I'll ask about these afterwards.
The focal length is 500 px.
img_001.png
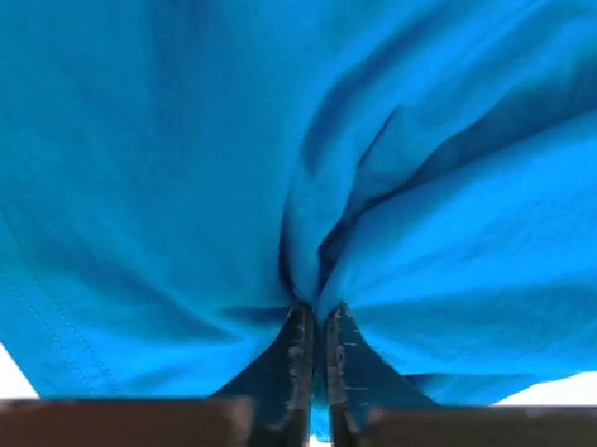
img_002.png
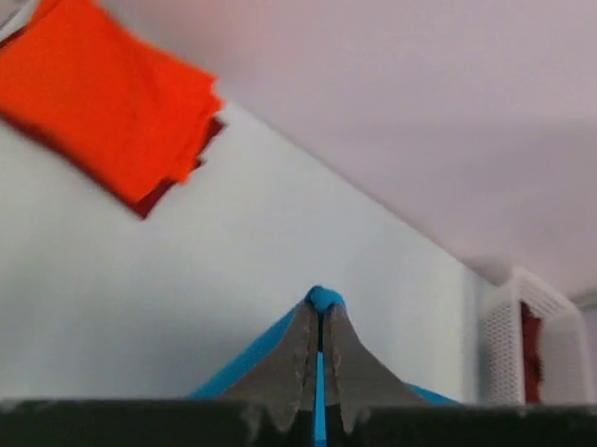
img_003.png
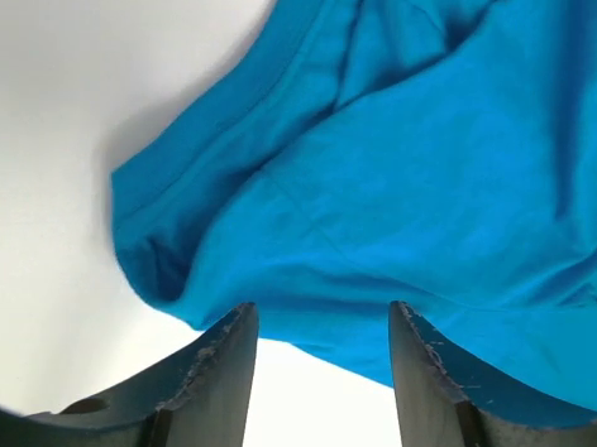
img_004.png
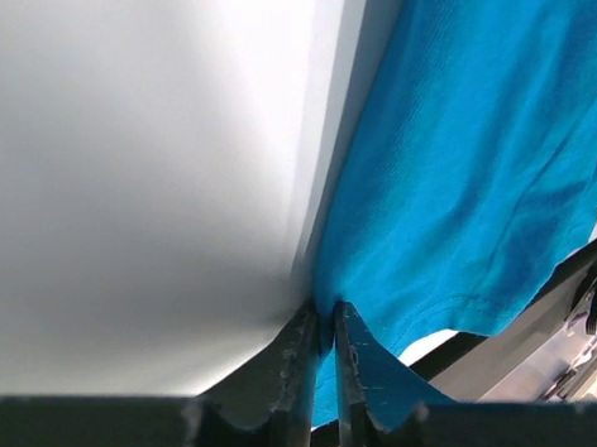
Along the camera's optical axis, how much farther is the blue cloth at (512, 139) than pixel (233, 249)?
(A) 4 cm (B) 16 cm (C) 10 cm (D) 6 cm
(A)

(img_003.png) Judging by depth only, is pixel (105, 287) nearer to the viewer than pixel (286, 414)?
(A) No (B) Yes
(B)

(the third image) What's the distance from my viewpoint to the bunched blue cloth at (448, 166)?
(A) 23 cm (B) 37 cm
(A)

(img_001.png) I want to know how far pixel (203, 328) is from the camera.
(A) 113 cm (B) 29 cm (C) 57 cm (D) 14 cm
(D)

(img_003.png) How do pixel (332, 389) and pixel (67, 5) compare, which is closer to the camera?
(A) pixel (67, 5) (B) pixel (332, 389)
(A)

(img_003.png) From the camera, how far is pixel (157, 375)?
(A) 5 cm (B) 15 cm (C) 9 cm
(C)

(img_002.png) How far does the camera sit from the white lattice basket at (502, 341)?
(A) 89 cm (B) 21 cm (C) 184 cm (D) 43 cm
(A)

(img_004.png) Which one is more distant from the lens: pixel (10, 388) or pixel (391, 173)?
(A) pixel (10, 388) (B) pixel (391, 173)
(B)

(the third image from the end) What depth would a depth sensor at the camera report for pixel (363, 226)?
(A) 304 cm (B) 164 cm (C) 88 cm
(C)

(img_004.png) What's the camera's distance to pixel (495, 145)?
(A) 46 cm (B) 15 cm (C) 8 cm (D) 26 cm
(B)

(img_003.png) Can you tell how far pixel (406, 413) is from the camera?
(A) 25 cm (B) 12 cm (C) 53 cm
(B)

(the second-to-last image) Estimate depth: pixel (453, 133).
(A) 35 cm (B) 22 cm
(B)

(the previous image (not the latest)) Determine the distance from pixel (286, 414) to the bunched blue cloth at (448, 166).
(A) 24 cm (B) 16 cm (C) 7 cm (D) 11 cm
(B)

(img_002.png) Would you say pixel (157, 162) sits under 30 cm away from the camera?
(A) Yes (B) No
(B)

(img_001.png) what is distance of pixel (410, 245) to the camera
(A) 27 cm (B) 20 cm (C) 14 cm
(C)

